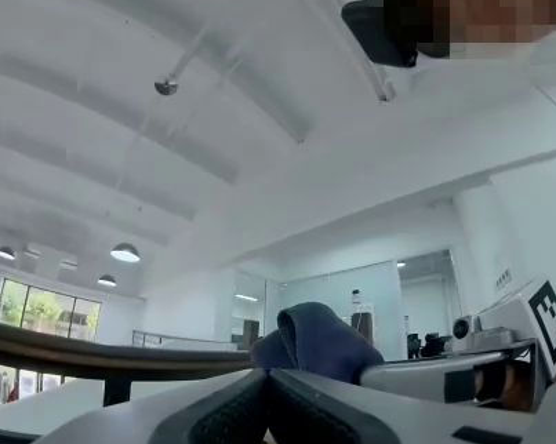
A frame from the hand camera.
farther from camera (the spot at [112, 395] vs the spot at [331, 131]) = the spot at [331, 131]
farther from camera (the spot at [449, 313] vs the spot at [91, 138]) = the spot at [449, 313]
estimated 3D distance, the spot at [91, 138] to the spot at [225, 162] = 2.77m
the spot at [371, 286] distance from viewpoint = 4.60m
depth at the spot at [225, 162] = 4.47m
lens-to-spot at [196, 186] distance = 4.89m
